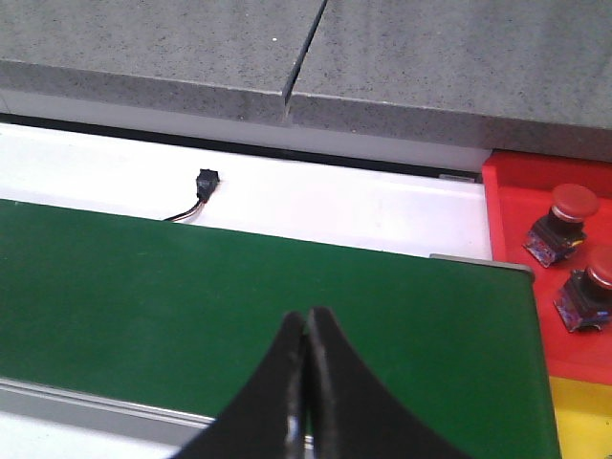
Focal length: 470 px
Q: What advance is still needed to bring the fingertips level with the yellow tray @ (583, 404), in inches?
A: 7.3 in
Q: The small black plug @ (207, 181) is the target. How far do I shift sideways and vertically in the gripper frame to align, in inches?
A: 4.4 in left; 2.9 in down
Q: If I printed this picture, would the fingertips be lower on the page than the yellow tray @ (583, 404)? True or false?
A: false
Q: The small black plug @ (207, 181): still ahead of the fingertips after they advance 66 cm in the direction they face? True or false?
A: false
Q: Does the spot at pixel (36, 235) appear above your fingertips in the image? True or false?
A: true
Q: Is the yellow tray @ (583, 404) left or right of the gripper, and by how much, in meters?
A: 0.204 m right
